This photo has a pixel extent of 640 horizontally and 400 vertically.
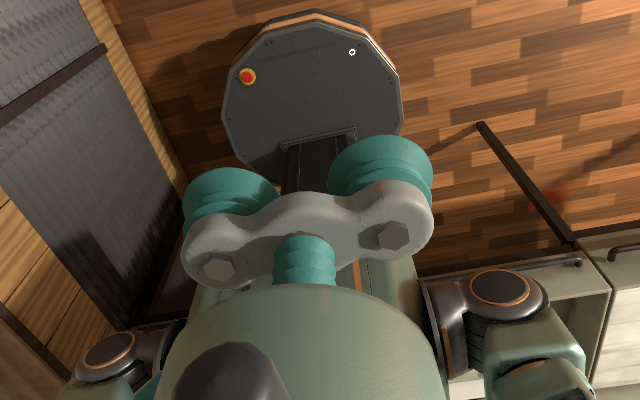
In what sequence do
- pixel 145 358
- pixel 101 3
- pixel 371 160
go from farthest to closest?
pixel 101 3 > pixel 145 358 > pixel 371 160

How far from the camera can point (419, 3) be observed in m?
1.33

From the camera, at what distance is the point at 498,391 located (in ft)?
1.30

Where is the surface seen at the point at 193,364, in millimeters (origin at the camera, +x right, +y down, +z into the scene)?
(-14, 18, 47)

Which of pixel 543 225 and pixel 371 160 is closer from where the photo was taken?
pixel 371 160

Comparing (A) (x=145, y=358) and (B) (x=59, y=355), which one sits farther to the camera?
(B) (x=59, y=355)

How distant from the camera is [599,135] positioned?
5.305 feet

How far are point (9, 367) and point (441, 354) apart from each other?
0.84 m

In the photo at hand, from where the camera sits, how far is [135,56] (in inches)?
55.66

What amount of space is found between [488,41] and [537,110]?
34.7cm

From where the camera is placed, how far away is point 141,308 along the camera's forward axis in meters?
1.16

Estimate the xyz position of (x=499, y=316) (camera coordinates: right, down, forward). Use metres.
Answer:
(0.194, 0.126, 0.452)

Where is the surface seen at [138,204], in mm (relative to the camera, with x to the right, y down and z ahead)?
(-569, 14, 1309)

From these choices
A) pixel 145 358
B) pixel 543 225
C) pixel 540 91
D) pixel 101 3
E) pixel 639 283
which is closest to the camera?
pixel 145 358

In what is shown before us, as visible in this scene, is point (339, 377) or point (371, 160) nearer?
point (339, 377)

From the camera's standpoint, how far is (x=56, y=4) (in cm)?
109.9

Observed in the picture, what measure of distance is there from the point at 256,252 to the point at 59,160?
1.08 m

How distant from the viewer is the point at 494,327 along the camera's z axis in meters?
0.44

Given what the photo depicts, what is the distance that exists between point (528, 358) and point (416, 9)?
1.22 metres

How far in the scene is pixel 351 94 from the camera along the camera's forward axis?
1.24 meters

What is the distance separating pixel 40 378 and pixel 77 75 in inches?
30.07

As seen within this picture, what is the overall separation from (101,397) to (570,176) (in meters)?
1.82

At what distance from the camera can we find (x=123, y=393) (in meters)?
0.48
